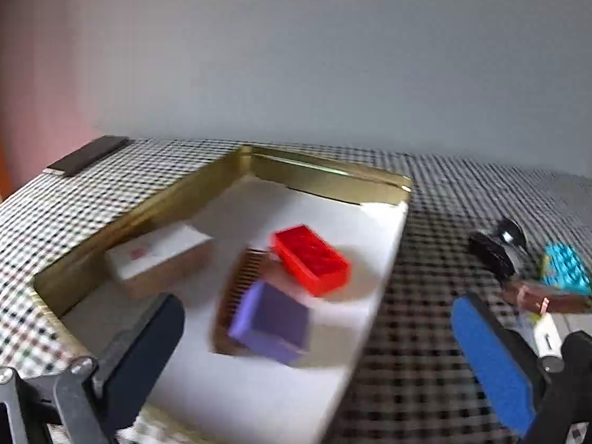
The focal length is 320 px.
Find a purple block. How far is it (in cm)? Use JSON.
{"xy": [270, 323], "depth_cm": 16.3}
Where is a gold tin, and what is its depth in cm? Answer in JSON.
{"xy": [326, 172], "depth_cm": 34.2}
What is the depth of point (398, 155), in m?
0.518
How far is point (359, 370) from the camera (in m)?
0.178
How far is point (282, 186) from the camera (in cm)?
37.0
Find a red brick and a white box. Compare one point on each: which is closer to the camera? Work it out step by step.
Red brick: pixel (310, 260), depth: about 23.1 cm
White box: pixel (160, 260), depth: about 20.4 cm
Comparison: 20.4 < 23.1
Closer to the camera: white box
